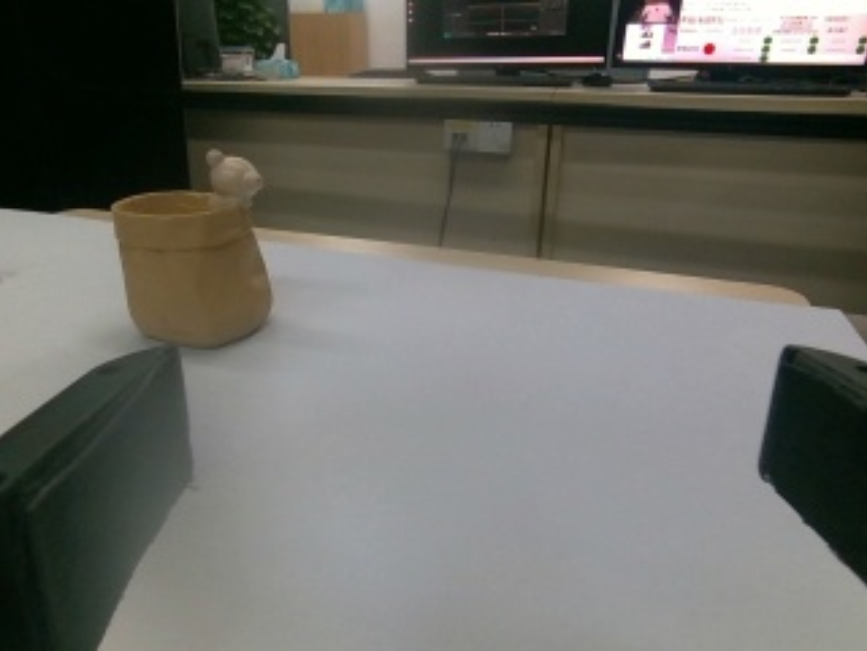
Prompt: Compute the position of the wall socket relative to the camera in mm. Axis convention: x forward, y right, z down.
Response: [1449, 165, -469]

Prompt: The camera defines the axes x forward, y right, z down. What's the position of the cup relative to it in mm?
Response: [325, -121, -18]

